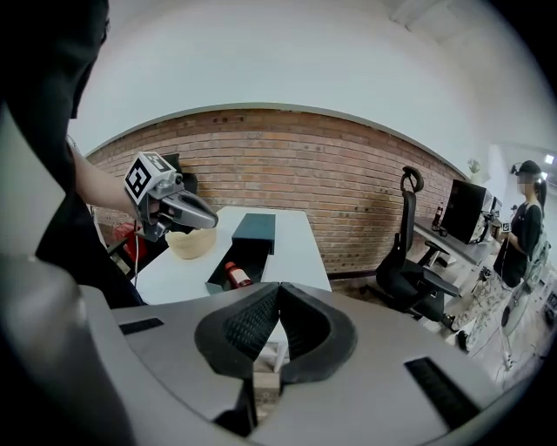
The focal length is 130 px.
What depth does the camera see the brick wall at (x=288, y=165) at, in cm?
90.0 cm or so.
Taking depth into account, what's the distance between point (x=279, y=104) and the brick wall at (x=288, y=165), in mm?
Roughly 408 mm in a straight line.
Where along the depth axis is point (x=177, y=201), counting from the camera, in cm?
Around 19.9 cm.
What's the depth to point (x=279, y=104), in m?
About 0.646 m from the camera.
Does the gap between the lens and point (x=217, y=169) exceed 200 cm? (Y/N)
N
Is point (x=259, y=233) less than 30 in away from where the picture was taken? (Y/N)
Y
